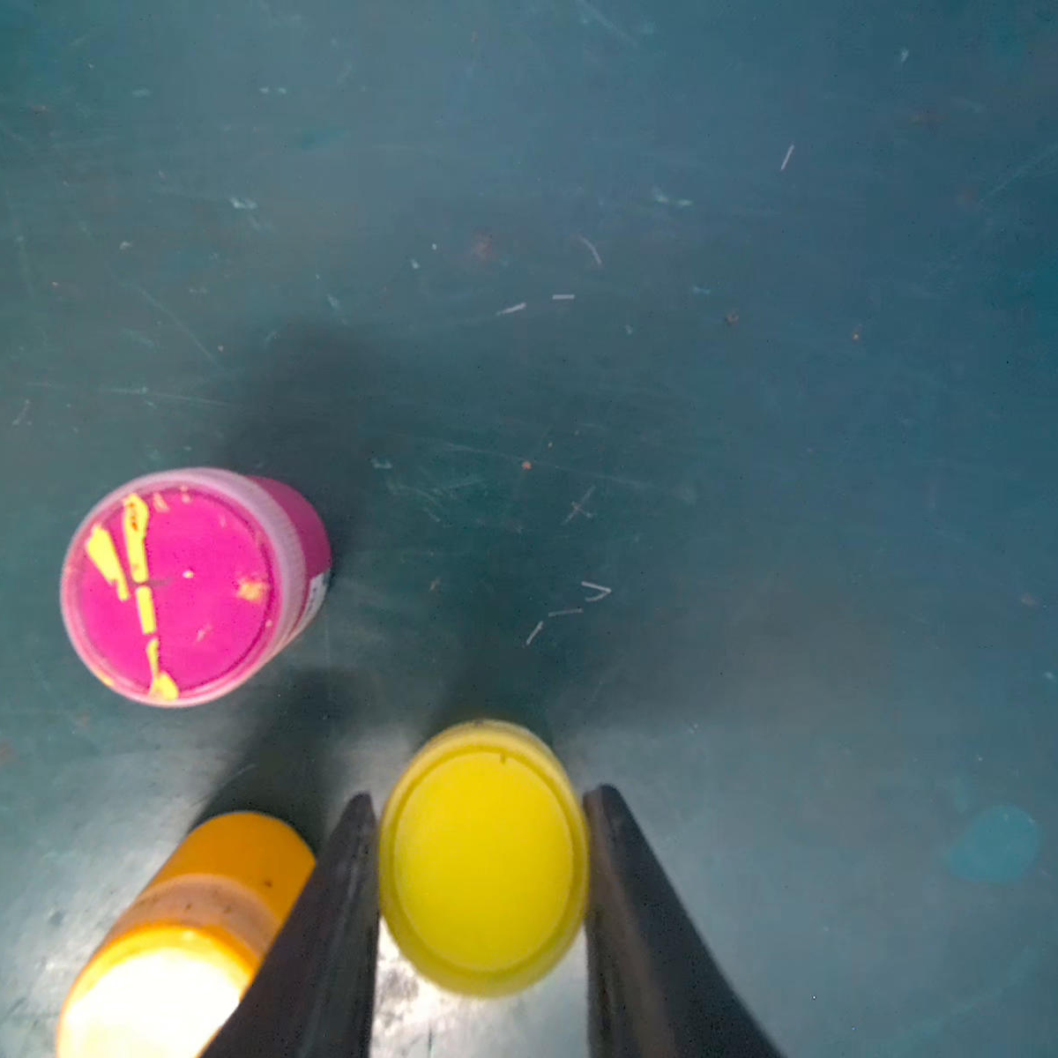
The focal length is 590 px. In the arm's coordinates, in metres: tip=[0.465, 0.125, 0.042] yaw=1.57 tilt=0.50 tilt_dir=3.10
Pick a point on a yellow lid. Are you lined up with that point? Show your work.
Yellow lid: at (480, 857)
Where the gripper would land: (475, 835)
Error right in the picture ≈ 0.000 m
Error up in the picture ≈ 0.000 m
Picture right, in the arm's axes = (cos(yaw), sin(yaw)) = (cos(1.57), sin(1.57)) = (0.001, 1.000)
Picture up, in the arm's axes = (-sin(yaw), cos(yaw)) = (-1.000, 0.001)
Move = error right · picture right + error up · picture up = 0.000 · (0.001, 1.000) + 0.000 · (-1.000, 0.001) = (0.000, 0.000) m
Target = tip + move = (0.465, 0.125) + (0.000, 0.000) = (0.465, 0.125) m
Length of the move = √(0.000² + 0.000²) = 0.000 m
Lined up (within 0.02 m)? 0.000 < 0.02, so yes
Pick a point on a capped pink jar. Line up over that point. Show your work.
Capped pink jar: at (182, 587)
Where the gripper would land: (475, 835)
Error right in the picture ≈ -0.045 m
Error up in the picture ≈ 0.037 m
Picture right, in the arm's axes = (cos(yaw), sin(yaw)) = (cos(1.57), sin(1.57)) = (0.001, 1.000)
Picture up, in the arm's axes = (-sin(yaw), cos(yaw)) = (-1.000, 0.001)
Move = error right · picture right + error up · picture up = -0.045 · (0.001, 1.000) + 0.037 · (-1.000, 0.001) = (-0.037, -0.045) m
Target = tip + move = (0.465, 0.125) + (-0.037, -0.045) = (0.428, 0.080) m
Length of the move = √((-0.037)² + (-0.045)²) = 0.058 m
Lined up before the move (within 0.02 m)? 0.058 ≥ 0.02, so no
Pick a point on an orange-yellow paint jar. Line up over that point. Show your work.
Orange-yellow paint jar: at (194, 915)
Where the gripper would land: (475, 835)
Error right in the picture ≈ -0.044 m
Error up in the picture ≈ -0.011 m
Picture right, in the arm's axes = (cos(yaw), sin(yaw)) = (cos(1.57), sin(1.57)) = (0.001, 1.000)
Picture up, in the arm's axes = (-sin(yaw), cos(yaw)) = (-1.000, 0.001)
Move = error right · picture right + error up · picture up = -0.044 · (0.001, 1.000) + (-0.011) · (-1.000, 0.001) = (0.011, -0.044) m
Target = tip + move = (0.465, 0.125) + (0.011, -0.044) = (0.476, 0.081) m
Length of the move = √(0.011² + (-0.044)²) = 0.045 m
Lined up before the move (within 0.02 m)? 0.045 ≥ 0.02, so no
